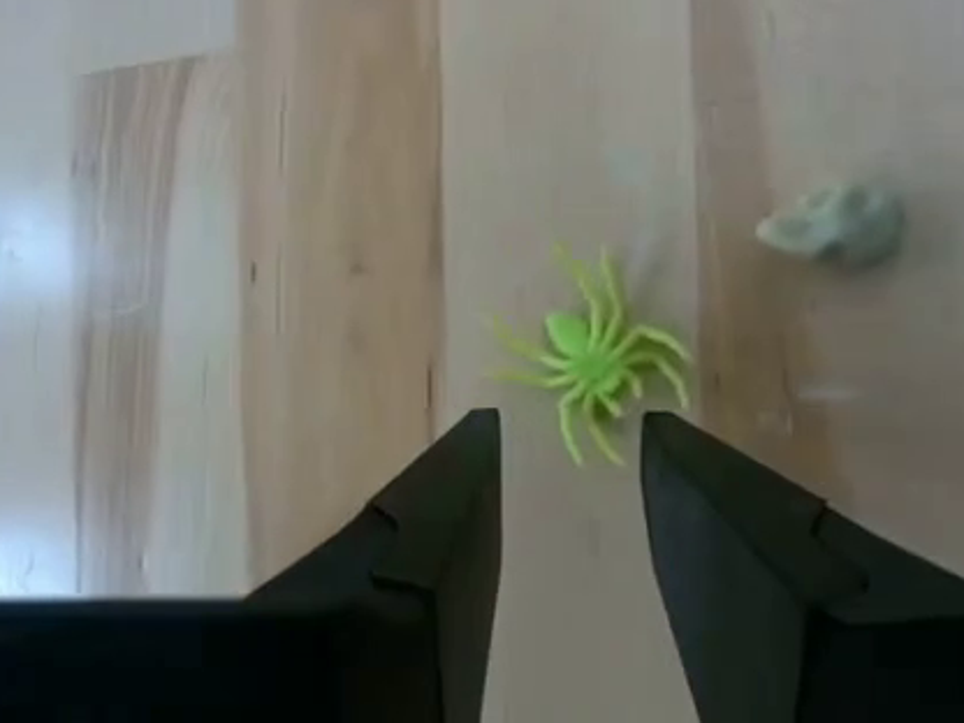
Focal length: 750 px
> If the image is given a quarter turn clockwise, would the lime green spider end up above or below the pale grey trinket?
above
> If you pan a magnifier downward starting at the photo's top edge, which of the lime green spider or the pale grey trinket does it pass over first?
the pale grey trinket
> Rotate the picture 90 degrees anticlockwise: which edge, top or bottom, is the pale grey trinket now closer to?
top
